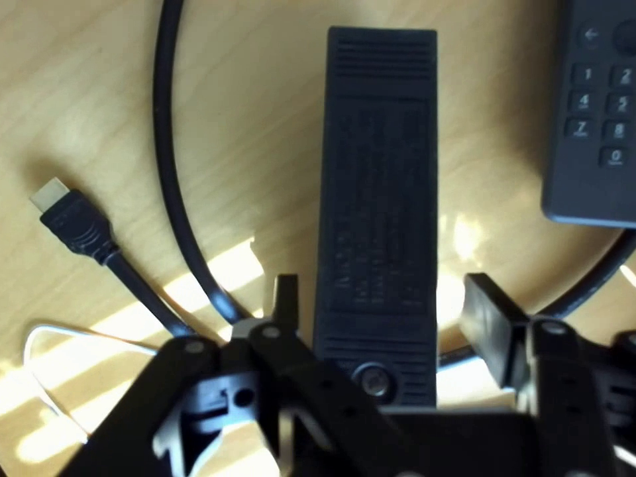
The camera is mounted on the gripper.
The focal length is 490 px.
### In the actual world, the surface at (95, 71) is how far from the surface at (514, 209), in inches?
Roughly 7.3 inches

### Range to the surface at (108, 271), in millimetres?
Roughly 210 millimetres

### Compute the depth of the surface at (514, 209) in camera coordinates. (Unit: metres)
Roughly 0.206 metres

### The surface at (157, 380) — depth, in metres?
Roughly 0.101 metres

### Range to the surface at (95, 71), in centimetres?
Roughly 20.3 centimetres

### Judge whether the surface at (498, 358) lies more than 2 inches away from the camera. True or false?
True

